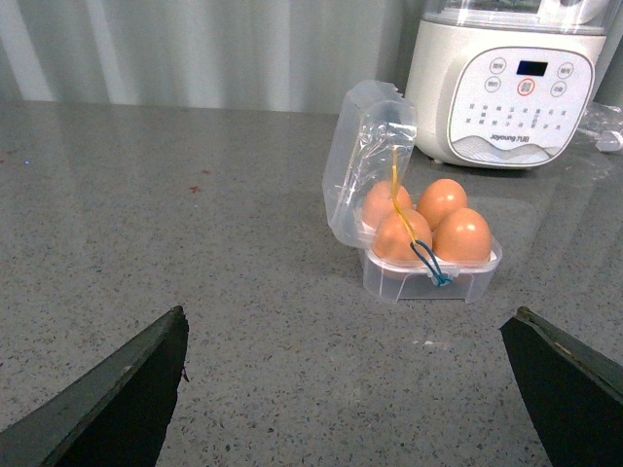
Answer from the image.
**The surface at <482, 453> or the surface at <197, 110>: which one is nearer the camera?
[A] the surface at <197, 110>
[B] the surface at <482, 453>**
B

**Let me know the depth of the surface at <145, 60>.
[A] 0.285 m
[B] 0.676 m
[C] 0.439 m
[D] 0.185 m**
B

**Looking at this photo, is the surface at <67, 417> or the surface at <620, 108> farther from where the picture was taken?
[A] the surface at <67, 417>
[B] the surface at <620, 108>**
B

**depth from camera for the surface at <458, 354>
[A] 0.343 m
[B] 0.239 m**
B

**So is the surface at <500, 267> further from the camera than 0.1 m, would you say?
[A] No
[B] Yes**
B

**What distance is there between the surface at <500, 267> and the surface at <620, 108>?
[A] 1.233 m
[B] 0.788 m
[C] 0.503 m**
C

